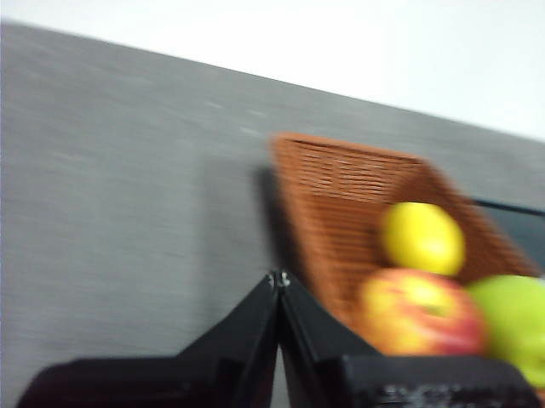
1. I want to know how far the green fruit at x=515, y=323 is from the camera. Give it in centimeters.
about 22.2 cm
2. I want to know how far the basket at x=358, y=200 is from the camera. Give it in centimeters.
about 43.0 cm
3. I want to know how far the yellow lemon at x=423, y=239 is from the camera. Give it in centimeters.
about 30.1 cm
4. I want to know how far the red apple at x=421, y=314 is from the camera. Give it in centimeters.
about 20.8 cm
